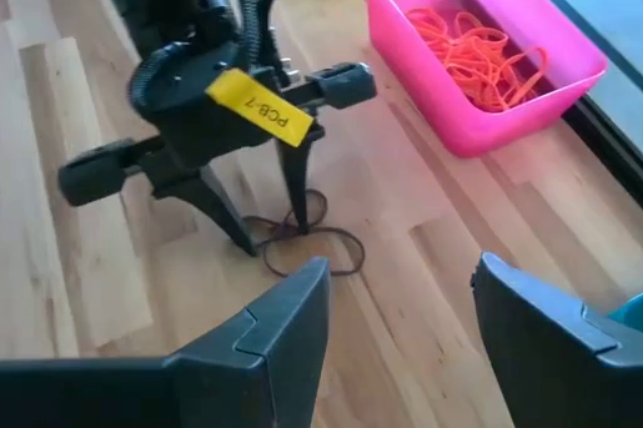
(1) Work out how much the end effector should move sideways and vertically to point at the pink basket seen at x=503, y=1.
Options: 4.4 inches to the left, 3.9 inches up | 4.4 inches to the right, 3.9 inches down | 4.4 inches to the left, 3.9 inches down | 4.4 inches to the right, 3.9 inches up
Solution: 4.4 inches to the right, 3.9 inches up
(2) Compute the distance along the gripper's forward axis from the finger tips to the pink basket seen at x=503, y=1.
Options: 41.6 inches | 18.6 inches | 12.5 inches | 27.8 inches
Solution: 12.5 inches
